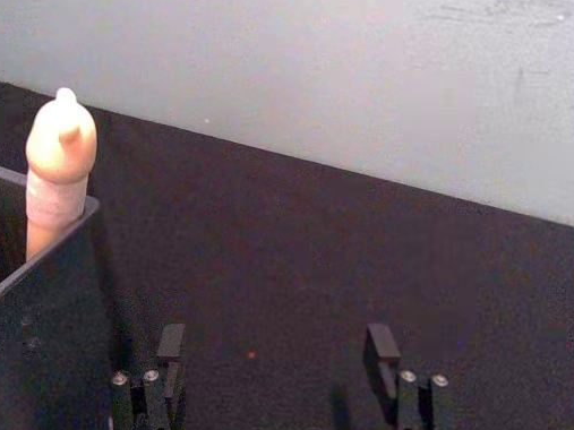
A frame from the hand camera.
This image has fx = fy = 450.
Q: What is the distance between the camera and pixel column 238, row 194?
A: Relative to the camera, pixel column 238, row 194 sits at a depth of 35.5 centimetres.
Q: i need the depth for pixel column 88, row 412
A: The camera is separated from pixel column 88, row 412 by 17.4 centimetres.
Q: Please tell me the depth of pixel column 322, row 99 as seen from the camera.
A: The distance from the camera to pixel column 322, row 99 is 38.5 centimetres.
Q: Find the difference in distance from the camera, pixel column 323, row 27 versus pixel column 35, row 222.
A: From the camera, pixel column 323, row 27 is more distant than pixel column 35, row 222 by 23.0 centimetres.
Q: What is the distance between the camera and pixel column 276, row 178?
A: Measured from the camera, pixel column 276, row 178 is 37.8 centimetres away.
Q: Judging from the image, how far is pixel column 238, row 194 from pixel column 322, row 99?
A: The distance of pixel column 238, row 194 from pixel column 322, row 99 is about 11.3 centimetres.
